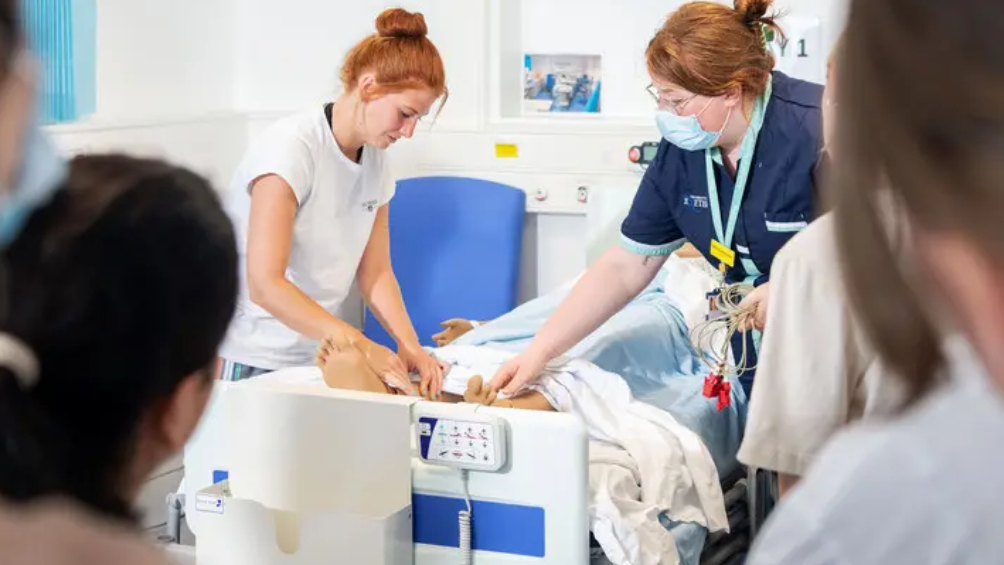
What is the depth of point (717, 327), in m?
2.879
